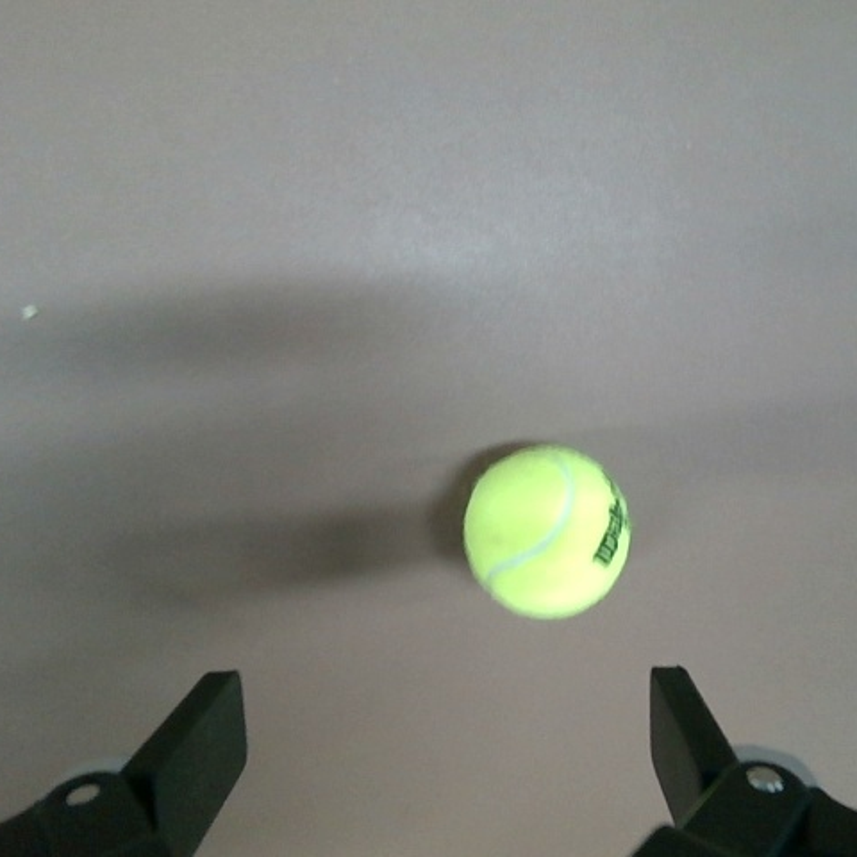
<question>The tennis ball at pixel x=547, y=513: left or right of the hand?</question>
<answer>right</answer>
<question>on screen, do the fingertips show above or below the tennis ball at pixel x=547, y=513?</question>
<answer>Below.</answer>
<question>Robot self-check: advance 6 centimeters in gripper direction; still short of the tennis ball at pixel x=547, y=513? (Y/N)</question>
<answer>Y.</answer>
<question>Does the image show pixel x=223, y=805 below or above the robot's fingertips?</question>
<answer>Below.</answer>
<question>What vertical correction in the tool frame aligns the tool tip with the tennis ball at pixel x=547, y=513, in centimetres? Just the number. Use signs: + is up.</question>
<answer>1.8</answer>
